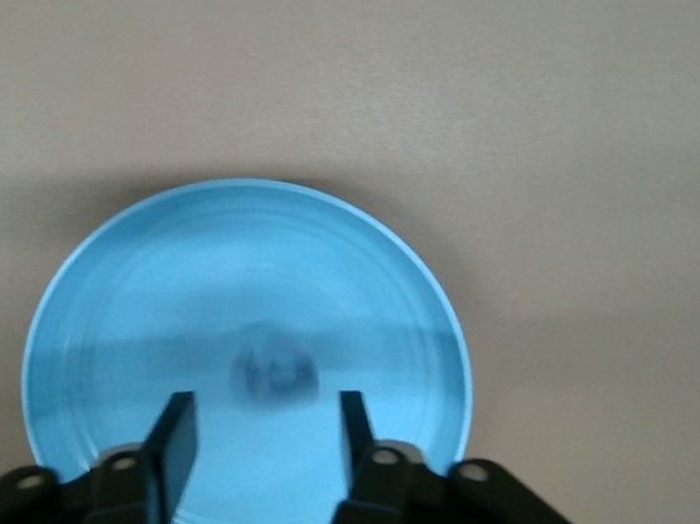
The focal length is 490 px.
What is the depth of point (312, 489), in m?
0.24
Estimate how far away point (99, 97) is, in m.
0.22
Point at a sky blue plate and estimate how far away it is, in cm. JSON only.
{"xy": [261, 296], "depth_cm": 22.5}
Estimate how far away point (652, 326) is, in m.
0.23
